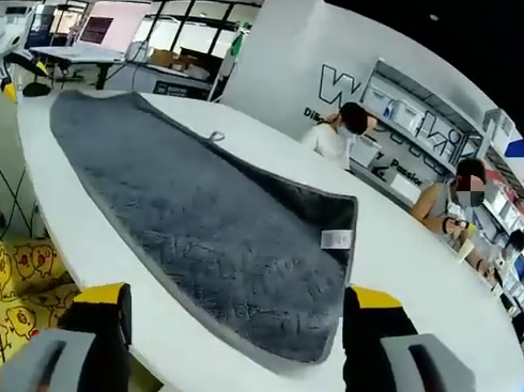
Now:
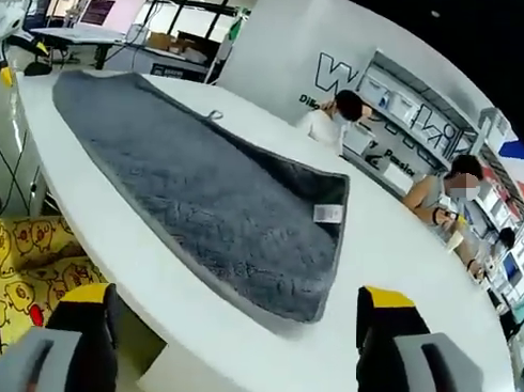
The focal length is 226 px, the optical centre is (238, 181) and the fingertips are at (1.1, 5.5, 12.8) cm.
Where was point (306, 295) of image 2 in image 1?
[313, 332]
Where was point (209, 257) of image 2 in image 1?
[207, 299]
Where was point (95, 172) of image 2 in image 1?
[89, 204]
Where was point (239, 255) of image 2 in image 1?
[240, 294]
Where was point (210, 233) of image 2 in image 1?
[209, 270]
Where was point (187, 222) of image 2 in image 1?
[184, 258]
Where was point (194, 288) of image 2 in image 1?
[191, 331]
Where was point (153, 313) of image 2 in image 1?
[147, 354]
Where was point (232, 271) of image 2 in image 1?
[232, 313]
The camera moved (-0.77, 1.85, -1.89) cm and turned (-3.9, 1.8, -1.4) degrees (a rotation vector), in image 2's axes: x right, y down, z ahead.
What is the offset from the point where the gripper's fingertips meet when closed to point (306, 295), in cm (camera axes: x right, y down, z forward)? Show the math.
Match in image 1: (313, 332)
Lens distortion: too large to triangulate
Depth ≈ 21.3 cm
Right of the camera ≈ 7.3 cm
Down from the camera ≈ 12.2 cm
From the fingertips = (right, down, depth) - fingertips = (7.3, 12.2, 21.3) - (1.1, 5.5, 12.8) = (6.2, 6.7, 8.5) cm
Is that point where the fingertips would close? no
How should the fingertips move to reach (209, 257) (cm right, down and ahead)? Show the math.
Match in image 1: (207, 299)
Lens distortion: too large to triangulate
Depth ≈ 20.7 cm
Right of the camera ≈ -2.8 cm
Down from the camera ≈ 7.3 cm
From the fingertips = (right, down, depth) - fingertips = (-2.8, 7.3, 20.7) - (1.1, 5.5, 12.8) = (-3.9, 1.8, 7.9) cm
Is that point where the fingertips would close? no
